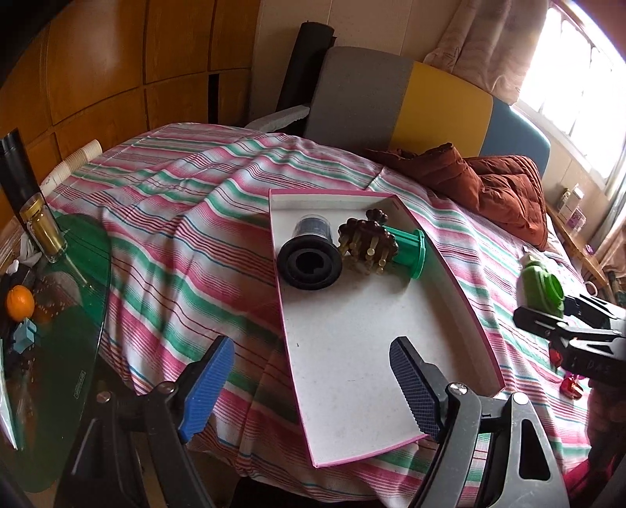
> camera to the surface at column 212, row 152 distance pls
It's about 40.3cm away.
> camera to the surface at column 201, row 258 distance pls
It's about 24.1cm away.
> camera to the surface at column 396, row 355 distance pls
It's about 9.9cm away.
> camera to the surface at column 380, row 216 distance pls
It's about 24.9cm away.
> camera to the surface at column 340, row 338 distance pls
It's about 20.3cm away.
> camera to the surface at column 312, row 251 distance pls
It's about 20.8cm away.
